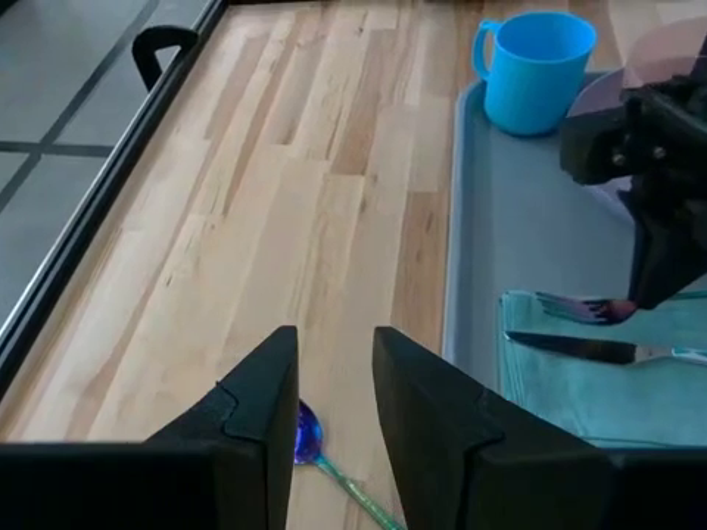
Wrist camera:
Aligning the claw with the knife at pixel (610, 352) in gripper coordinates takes 0.215 meters right and 0.118 meters down.
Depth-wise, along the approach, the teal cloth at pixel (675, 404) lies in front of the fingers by 0.170 meters.
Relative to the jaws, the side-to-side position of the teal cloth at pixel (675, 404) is 0.242 meters right.
